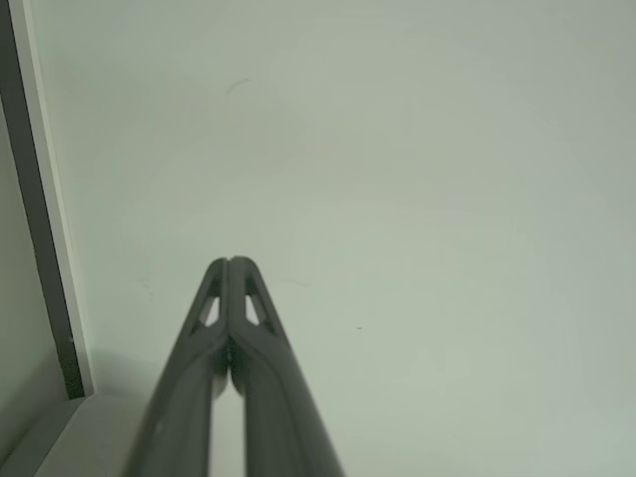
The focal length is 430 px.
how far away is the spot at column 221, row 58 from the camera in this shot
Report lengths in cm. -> Maybe 53.0 cm.
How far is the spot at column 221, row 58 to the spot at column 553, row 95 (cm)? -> 38.9 cm
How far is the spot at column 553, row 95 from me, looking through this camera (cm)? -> Approximately 54.2 cm.
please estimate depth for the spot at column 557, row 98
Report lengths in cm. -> Looks like 54.4 cm.
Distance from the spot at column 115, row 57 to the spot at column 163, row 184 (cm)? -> About 18.2 cm.
